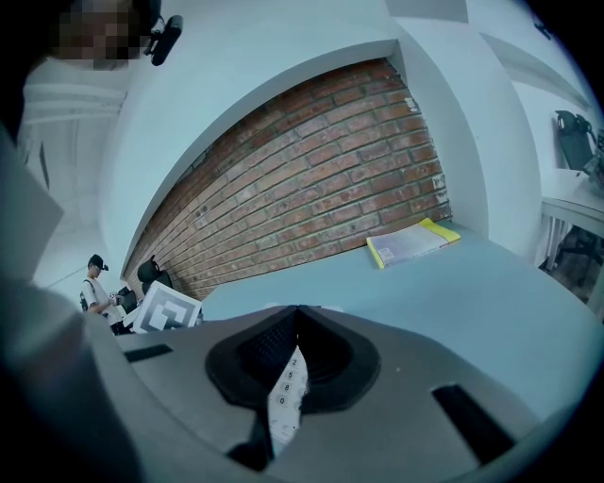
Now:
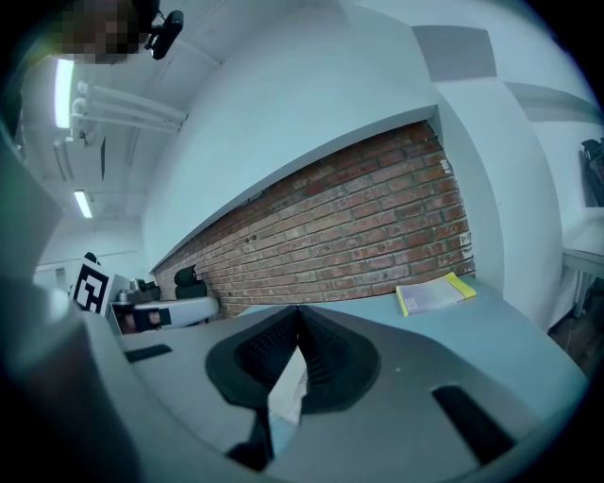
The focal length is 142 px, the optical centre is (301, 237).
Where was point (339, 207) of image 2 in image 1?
[292, 155]
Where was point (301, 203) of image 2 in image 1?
[248, 158]
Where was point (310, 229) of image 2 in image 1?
[263, 186]
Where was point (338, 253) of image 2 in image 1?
[297, 209]
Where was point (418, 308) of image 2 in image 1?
[395, 258]
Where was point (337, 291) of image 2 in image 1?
[302, 252]
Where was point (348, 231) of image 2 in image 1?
[305, 182]
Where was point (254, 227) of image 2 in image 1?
[202, 197]
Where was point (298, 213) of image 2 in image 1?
[247, 170]
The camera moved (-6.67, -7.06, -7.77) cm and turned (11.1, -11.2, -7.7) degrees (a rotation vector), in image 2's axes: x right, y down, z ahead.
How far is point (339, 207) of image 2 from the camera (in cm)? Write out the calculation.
Same point in image 1: (292, 155)
Lens distortion: too large to triangulate
Estimated depth ≈ 61.5 cm
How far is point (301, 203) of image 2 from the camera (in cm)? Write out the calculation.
Same point in image 1: (248, 158)
Lens distortion: too large to triangulate
Estimated depth ≈ 69.5 cm
